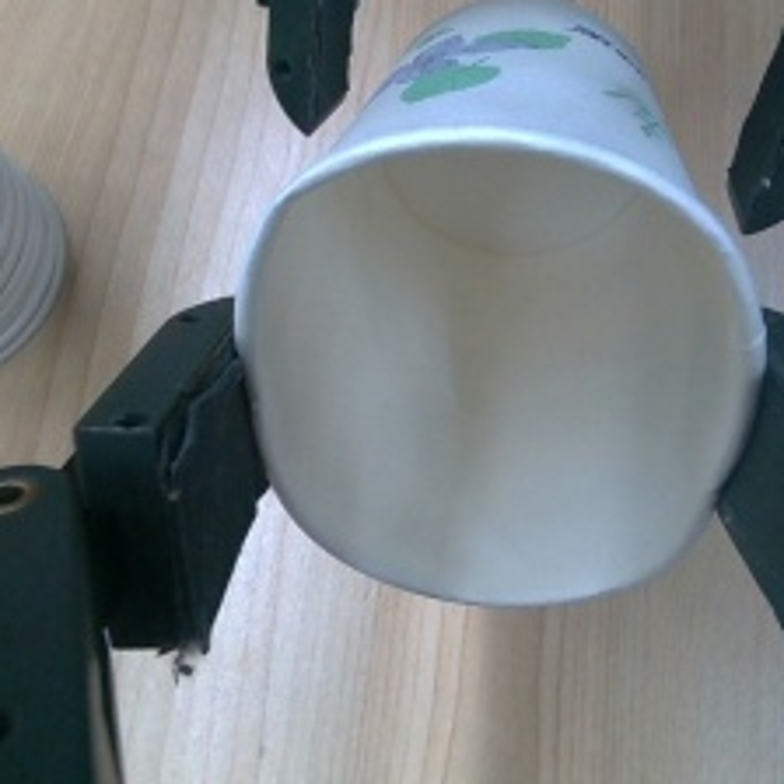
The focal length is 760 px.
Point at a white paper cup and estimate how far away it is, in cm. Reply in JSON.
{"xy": [498, 330], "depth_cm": 14.0}
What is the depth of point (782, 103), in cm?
12.4
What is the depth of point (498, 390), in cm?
13.0
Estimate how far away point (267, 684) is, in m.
0.186
